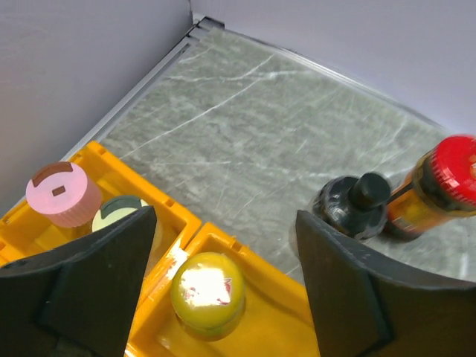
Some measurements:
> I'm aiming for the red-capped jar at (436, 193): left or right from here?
right
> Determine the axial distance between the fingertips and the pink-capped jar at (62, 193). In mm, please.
54
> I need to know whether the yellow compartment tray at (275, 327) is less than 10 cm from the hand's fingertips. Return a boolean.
false
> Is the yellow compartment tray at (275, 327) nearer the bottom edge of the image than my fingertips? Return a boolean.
true
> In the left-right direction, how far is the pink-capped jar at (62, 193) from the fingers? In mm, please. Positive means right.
-133
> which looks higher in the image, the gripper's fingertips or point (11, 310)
the gripper's fingertips
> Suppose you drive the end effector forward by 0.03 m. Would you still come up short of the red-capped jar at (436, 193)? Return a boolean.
true
